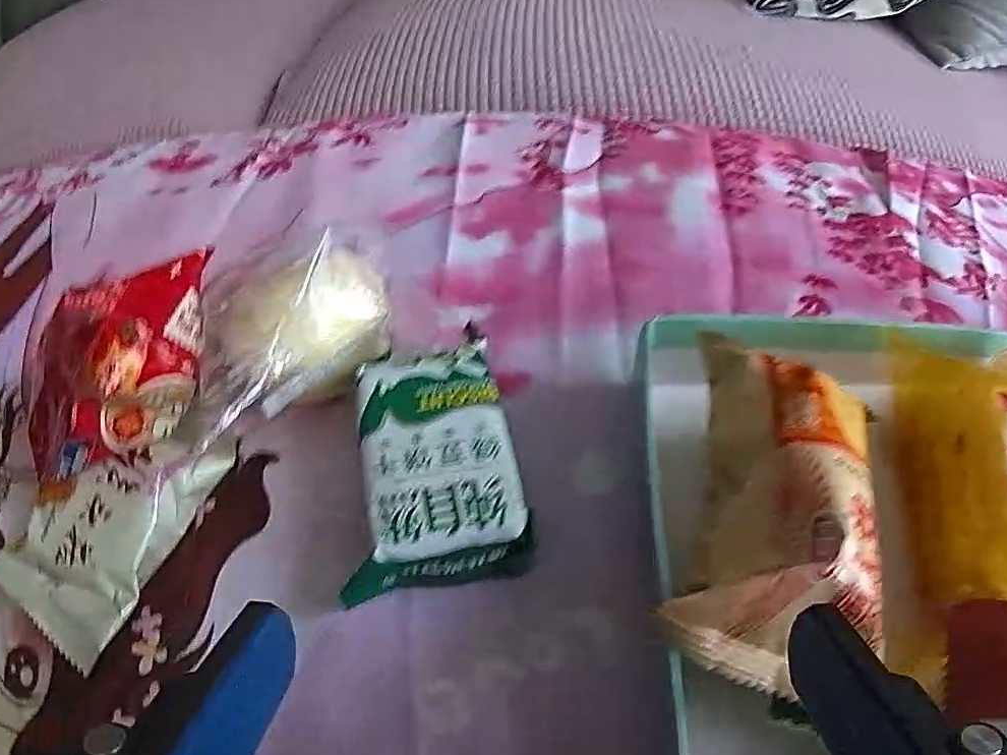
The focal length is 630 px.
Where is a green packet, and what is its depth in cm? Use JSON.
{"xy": [439, 474], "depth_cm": 15.6}
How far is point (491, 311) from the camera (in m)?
0.218
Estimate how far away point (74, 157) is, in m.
0.301
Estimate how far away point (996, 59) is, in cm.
34.8
